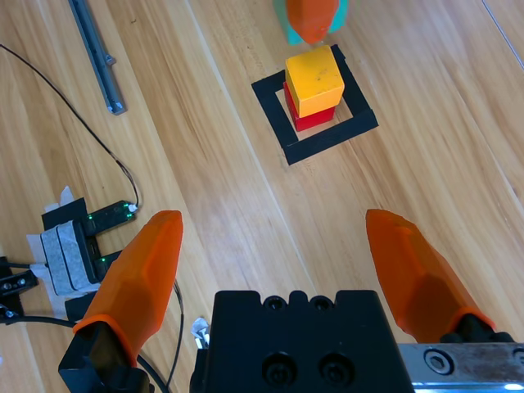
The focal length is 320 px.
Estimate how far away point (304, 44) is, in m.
0.35
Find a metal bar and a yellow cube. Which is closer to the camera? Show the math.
Metal bar: pixel (102, 60), depth: about 36.6 cm
Yellow cube: pixel (313, 78), depth: about 26.6 cm
Comparison: 26.6 < 36.6
Closer: yellow cube
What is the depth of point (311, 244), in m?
0.33
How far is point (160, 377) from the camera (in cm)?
33.6
